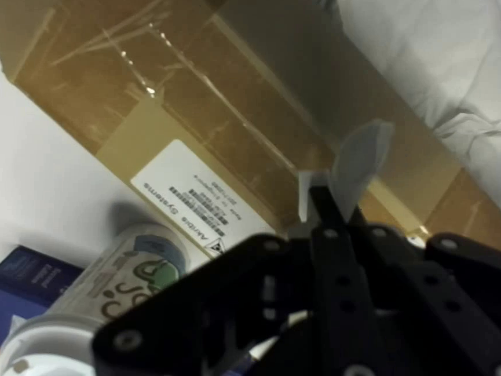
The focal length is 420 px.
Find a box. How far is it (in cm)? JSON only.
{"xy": [166, 52], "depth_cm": 18.3}
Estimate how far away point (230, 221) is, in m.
0.230
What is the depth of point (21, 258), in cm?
33.1
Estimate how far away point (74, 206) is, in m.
0.315
